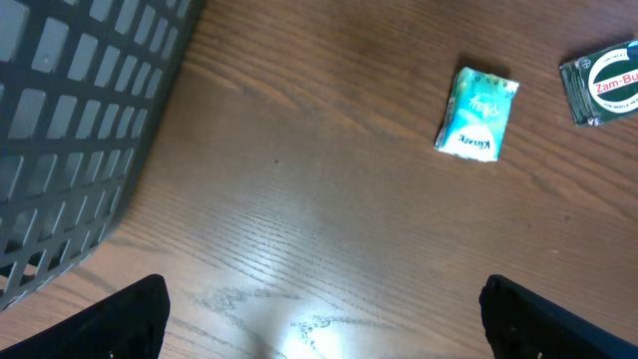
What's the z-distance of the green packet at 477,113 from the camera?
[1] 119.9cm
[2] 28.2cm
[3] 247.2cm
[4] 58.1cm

2

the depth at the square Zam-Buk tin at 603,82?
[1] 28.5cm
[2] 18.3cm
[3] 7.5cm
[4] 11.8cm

1

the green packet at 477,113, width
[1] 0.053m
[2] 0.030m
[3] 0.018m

1

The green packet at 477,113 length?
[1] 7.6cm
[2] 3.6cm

1

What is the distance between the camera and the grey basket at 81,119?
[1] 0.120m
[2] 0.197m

2

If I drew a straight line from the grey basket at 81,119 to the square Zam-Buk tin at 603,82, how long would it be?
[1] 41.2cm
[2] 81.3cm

1

